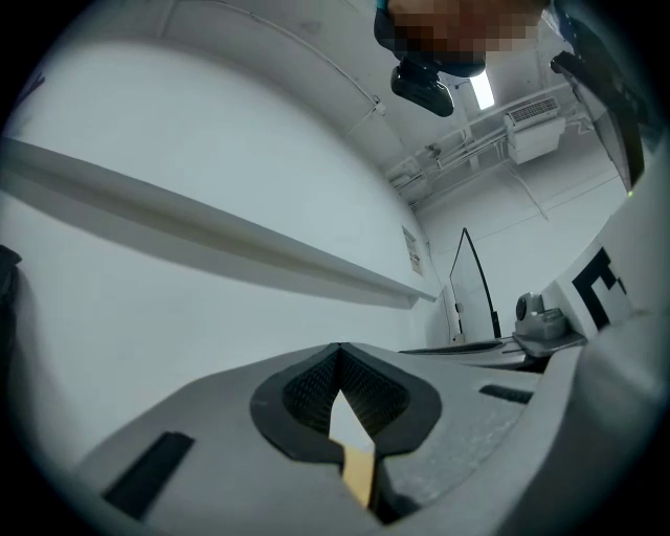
Need depth of the surface at <375, 121> from the camera. I need it in metres. Return JSON.
Answer: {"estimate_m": 1.31}
How distant is the surface at <439, 302> from the surface at <437, 202>? I need it in metres. Return JSON.
Answer: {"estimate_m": 1.65}
What is the depth value of the surface at <290, 268>? I need it in metres. Return JSON.
Answer: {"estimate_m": 0.71}
